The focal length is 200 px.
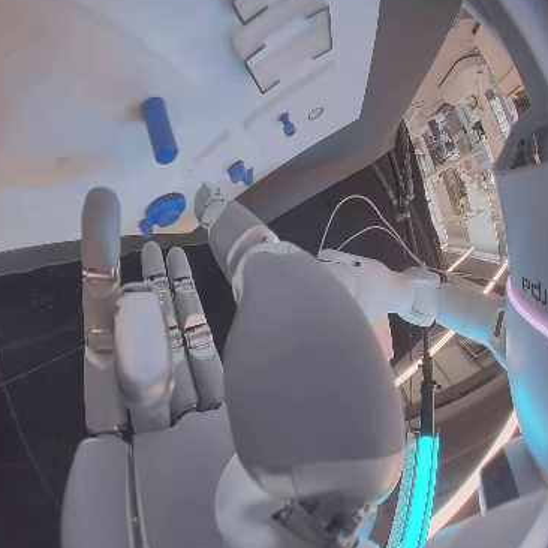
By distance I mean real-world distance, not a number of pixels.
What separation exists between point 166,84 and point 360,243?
74.5 cm

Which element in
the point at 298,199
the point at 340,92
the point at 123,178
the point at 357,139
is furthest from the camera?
the point at 298,199

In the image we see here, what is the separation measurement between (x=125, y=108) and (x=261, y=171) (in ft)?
0.818

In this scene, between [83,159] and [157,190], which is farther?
[157,190]

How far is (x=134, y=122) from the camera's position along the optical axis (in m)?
0.113

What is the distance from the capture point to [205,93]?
5.29 inches

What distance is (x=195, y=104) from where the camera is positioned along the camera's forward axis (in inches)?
5.43

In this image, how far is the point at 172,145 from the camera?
108mm

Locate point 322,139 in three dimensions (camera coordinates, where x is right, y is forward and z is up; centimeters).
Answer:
(9.2, 33.1, 18.9)

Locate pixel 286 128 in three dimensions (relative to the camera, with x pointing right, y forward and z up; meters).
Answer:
(0.019, 0.210, 0.132)

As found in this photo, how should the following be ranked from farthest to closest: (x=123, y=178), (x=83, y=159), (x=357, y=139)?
(x=357, y=139) → (x=123, y=178) → (x=83, y=159)

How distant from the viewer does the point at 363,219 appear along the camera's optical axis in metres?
0.727

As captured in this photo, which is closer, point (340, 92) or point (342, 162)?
point (340, 92)

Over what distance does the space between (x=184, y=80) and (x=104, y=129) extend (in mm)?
67

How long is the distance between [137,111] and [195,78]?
0.156 feet

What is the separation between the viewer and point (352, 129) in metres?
0.342

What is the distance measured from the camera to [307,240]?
29.59 inches

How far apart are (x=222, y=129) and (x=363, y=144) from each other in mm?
406

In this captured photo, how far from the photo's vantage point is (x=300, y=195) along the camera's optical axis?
635 millimetres

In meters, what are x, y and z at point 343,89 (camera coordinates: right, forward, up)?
(0.095, 0.213, 0.186)

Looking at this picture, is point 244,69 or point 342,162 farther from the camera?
point 342,162

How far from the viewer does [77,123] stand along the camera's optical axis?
78 millimetres

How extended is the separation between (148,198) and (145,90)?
145 millimetres
